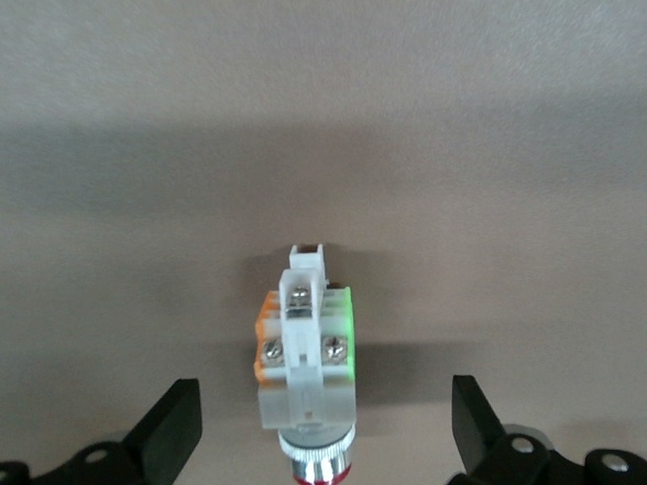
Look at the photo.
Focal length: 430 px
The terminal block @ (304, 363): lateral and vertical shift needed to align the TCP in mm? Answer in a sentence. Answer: The offset is 5 mm to the left and 25 mm up.
